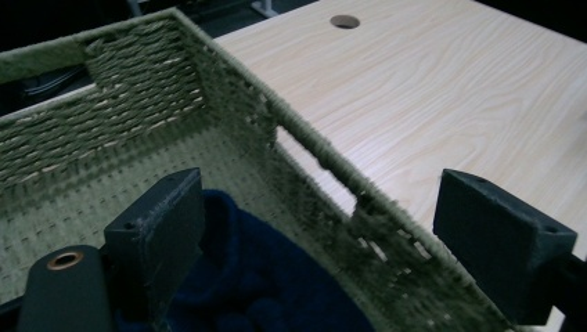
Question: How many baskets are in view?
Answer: There is one basket in view.

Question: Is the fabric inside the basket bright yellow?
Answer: No, it's dark blue.

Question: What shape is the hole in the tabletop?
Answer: The hole in the tabletop is round.

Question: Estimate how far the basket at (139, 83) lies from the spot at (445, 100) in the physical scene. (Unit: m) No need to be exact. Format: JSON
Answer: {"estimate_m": 0.35}

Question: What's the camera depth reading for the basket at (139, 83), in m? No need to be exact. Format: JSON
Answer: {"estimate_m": 0.28}

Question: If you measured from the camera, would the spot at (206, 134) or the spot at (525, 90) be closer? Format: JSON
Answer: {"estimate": "spot at (206, 134)"}

